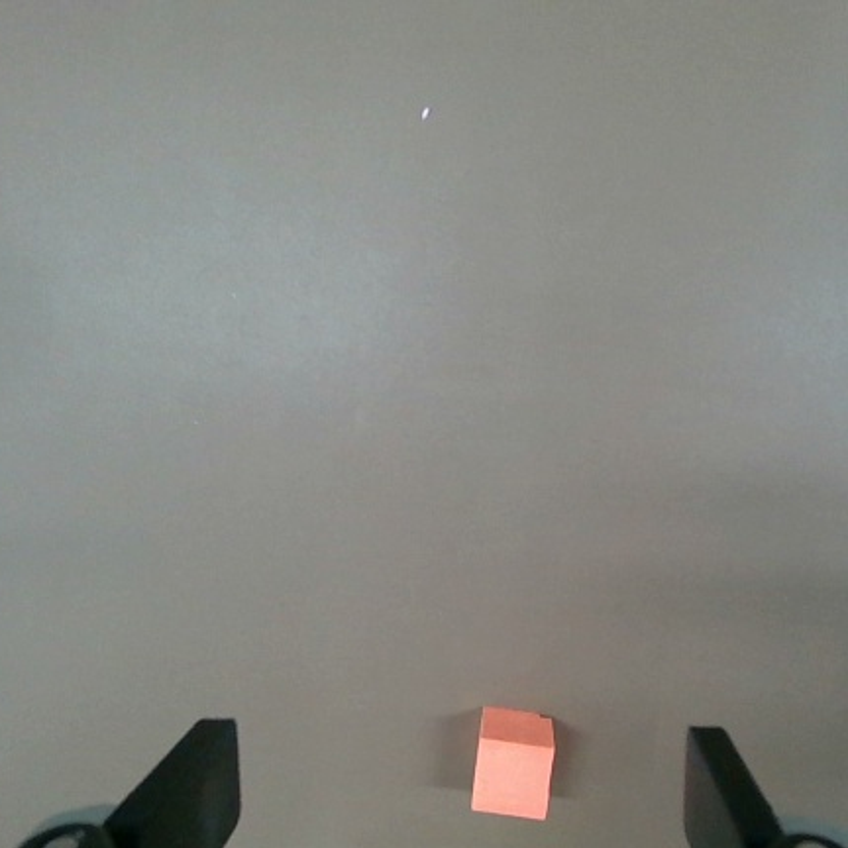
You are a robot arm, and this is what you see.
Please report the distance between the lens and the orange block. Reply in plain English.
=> Maybe 61.0 cm.
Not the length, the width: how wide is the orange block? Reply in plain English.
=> 5.7 cm or so.
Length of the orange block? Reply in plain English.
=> 8.3 cm end to end.
